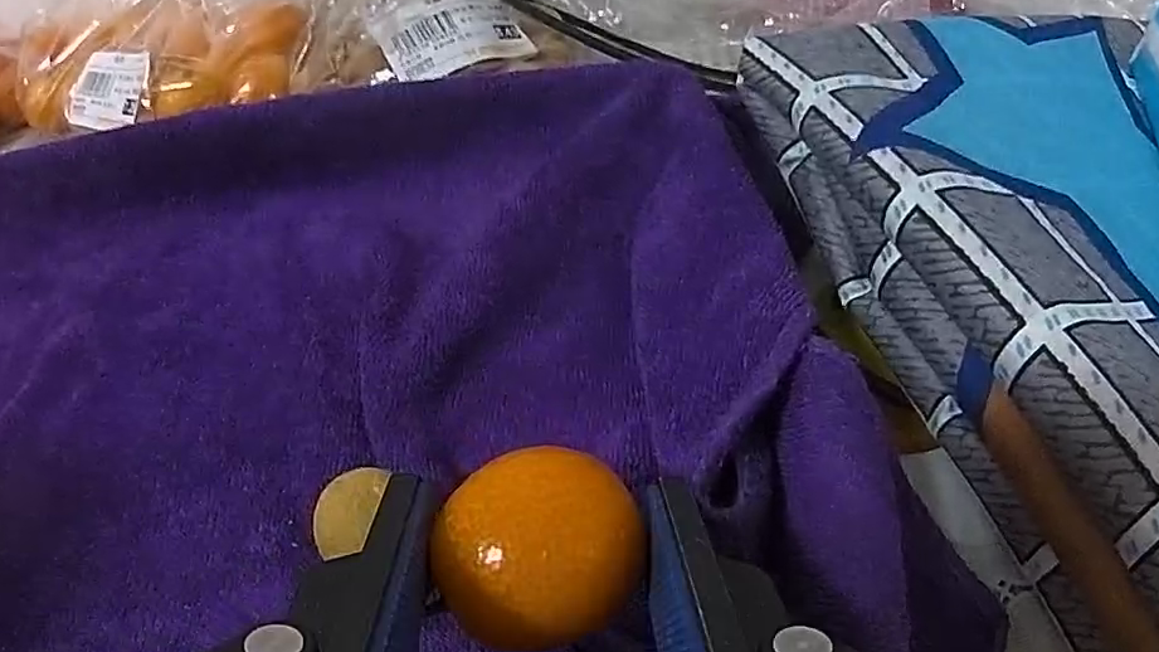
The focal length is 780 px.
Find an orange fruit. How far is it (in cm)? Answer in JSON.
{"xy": [540, 549], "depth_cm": 10.4}
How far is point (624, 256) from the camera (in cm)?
20.5
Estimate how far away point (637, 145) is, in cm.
21.8
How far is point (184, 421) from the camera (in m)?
0.183
